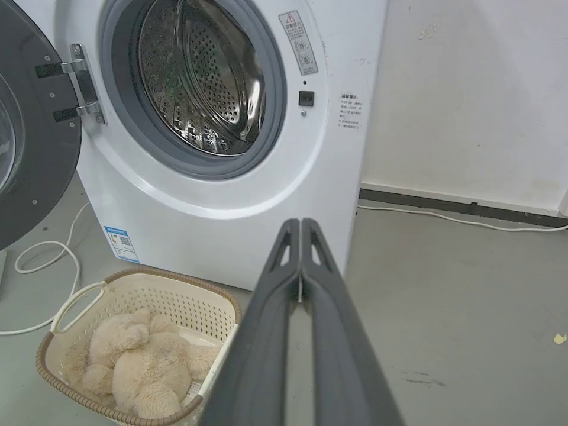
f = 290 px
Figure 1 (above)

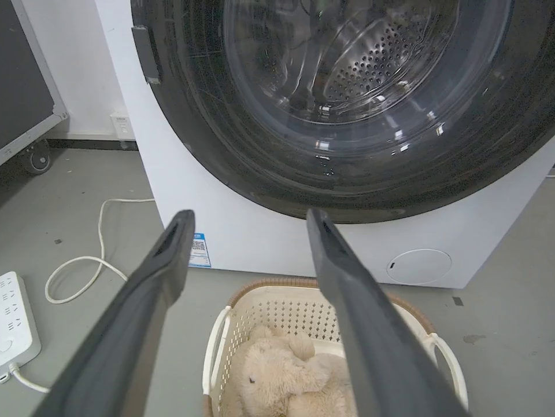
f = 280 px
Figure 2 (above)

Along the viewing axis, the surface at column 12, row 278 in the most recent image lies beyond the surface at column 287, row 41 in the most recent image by 9.3 inches.
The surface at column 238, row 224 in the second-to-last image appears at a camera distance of 22.9 inches.
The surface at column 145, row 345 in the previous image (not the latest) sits 19.5 inches from the camera.
